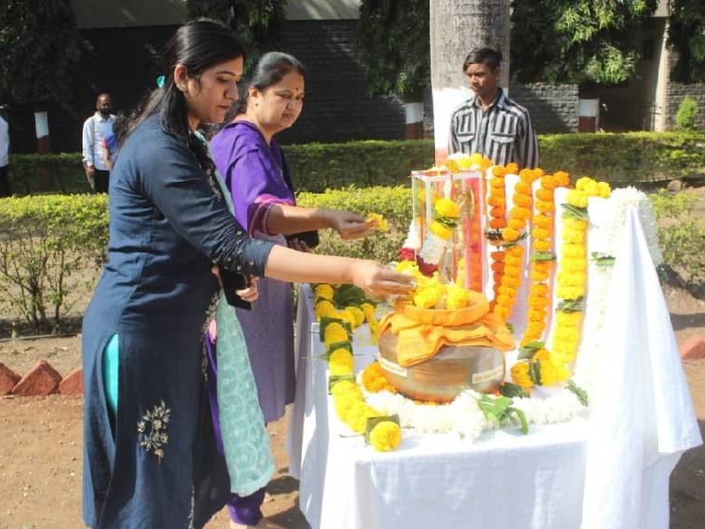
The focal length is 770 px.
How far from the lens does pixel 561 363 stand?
8.10ft

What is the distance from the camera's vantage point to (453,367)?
205 centimetres

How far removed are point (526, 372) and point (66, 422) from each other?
9.54ft

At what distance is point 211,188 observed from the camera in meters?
1.94

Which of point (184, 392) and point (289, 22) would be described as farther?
point (289, 22)

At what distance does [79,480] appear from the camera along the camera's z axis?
3611 mm

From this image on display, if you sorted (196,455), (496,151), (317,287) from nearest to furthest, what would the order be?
(196,455) → (317,287) → (496,151)

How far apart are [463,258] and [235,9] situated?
11515mm

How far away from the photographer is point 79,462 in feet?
12.4

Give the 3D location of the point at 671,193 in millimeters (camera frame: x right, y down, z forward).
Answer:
(4747, -1061, 11789)

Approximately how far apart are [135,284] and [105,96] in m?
8.97

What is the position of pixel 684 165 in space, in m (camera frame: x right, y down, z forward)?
(5.22, -1.55, 12.46)

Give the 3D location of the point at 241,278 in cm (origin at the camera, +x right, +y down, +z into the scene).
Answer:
(-31, 4, 215)

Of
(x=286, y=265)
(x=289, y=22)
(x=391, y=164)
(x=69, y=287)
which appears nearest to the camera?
(x=286, y=265)

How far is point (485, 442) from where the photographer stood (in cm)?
195

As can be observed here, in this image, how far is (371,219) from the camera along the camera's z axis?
2.79 meters

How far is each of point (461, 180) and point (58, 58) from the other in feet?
43.0

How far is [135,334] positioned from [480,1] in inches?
156

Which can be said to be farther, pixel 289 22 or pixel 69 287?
pixel 289 22

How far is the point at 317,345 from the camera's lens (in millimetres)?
2696

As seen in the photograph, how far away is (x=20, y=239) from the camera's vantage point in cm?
534

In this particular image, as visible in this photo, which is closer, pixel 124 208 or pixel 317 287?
pixel 124 208

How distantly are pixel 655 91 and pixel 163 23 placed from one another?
1152 centimetres
